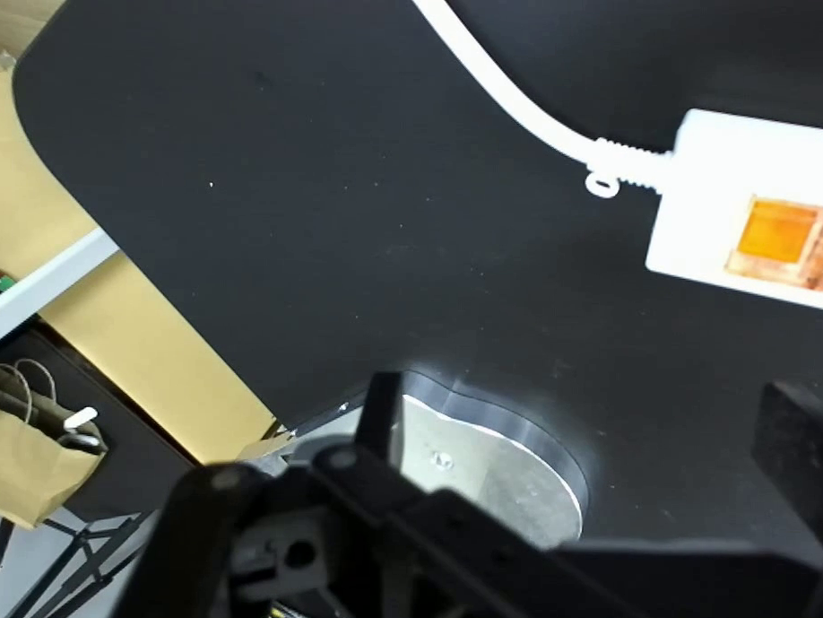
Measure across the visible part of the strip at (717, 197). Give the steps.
Real span ≈ 6.1 cm
Edge pixels: (695, 281), (740, 116)
Apparent span = √((740 − 695)² + (281 − 116)²) = 171 px
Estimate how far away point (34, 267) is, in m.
1.016
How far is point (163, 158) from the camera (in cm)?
35.4
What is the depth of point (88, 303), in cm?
106.9
